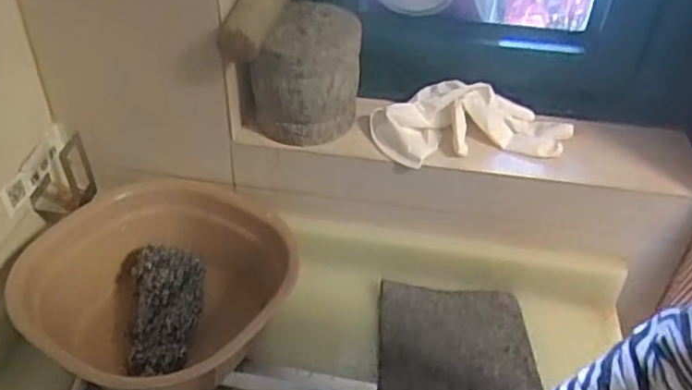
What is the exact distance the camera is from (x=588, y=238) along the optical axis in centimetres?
65.6

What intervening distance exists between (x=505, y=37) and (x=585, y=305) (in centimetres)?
28.9

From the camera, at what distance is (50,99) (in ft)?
2.054

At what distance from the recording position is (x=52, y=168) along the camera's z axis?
0.658 meters

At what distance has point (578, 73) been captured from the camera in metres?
0.686

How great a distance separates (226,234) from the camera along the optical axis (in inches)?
26.09

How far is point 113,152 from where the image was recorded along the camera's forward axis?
25.97 inches

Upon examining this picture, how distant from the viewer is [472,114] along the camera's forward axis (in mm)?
643

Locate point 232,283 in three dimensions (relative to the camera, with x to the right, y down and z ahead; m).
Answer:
(-0.117, 0.090, 0.662)

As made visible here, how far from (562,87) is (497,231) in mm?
168

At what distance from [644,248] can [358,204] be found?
10.96 inches

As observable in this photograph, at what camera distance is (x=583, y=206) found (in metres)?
0.636

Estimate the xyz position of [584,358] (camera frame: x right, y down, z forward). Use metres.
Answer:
(0.246, 0.169, 0.704)

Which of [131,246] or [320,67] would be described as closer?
[320,67]

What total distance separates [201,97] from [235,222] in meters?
0.133

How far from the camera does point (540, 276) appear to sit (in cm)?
68.4

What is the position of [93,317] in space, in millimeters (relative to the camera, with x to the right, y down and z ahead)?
(-260, 126, 655)

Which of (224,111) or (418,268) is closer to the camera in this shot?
(224,111)

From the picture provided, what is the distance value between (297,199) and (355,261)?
0.092 meters

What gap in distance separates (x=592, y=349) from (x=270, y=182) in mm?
376
